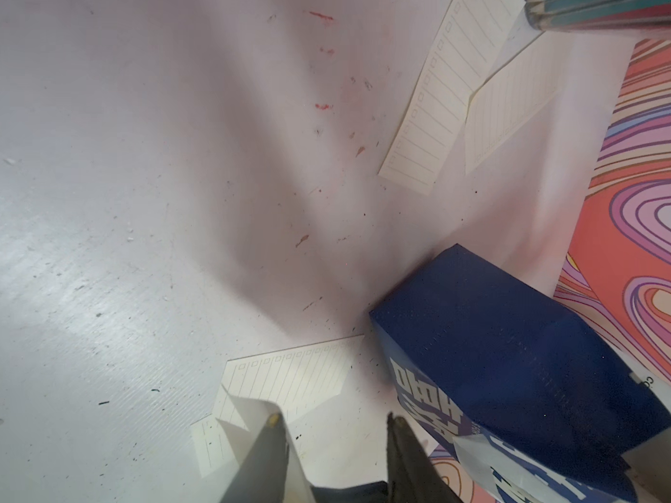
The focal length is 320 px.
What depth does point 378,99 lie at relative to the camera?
19.2 centimetres

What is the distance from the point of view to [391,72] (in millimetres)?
189

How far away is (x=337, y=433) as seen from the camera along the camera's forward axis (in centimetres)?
38.2

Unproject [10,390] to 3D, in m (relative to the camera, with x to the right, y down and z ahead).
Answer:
(-0.144, 0.058, 0.141)

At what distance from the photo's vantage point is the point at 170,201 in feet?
0.48

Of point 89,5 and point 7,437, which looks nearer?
point 89,5

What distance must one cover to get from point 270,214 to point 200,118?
5.9 cm

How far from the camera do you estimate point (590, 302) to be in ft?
2.46

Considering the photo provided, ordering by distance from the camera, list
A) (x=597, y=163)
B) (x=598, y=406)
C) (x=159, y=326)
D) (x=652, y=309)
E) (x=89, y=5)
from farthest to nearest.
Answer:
(x=652, y=309) → (x=597, y=163) → (x=598, y=406) → (x=159, y=326) → (x=89, y=5)

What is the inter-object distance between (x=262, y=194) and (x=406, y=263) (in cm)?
16.8

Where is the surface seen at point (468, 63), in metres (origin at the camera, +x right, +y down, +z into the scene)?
(0.093, -0.123, 0.226)

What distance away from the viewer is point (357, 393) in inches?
14.39

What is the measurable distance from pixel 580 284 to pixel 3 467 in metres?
0.92

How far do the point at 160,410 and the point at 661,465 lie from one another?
303mm

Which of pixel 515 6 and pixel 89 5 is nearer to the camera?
pixel 89 5

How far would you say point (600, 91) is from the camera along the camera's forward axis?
393mm

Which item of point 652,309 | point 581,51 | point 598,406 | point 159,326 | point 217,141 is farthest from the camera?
point 652,309

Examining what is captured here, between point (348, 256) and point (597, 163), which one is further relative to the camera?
point (597, 163)

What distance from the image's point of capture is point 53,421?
0.524ft

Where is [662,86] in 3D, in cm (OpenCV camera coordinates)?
(42.0, -20.0, 41.6)

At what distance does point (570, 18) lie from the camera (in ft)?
0.72

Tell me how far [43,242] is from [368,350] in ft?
0.89

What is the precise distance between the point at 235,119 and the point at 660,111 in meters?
0.57
